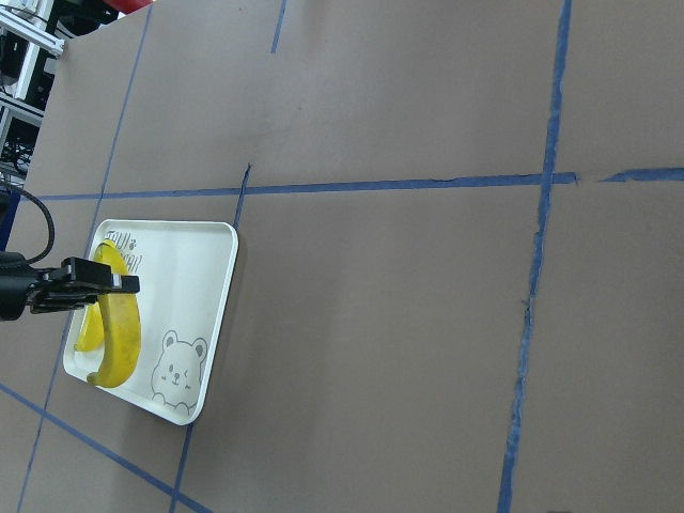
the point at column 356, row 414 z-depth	48.8 centimeters.
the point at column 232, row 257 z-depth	64.1 centimeters.
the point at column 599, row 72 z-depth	42.2 centimeters.
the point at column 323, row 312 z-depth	54.2 centimeters.
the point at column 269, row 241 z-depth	61.9 centimeters.
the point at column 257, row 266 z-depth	62.3 centimeters.
